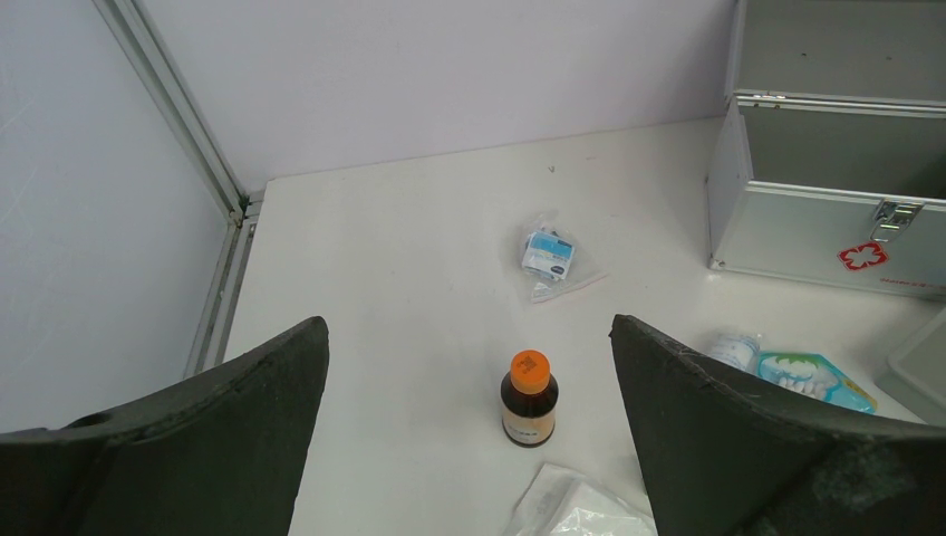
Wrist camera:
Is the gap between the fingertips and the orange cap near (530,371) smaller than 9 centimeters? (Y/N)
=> N
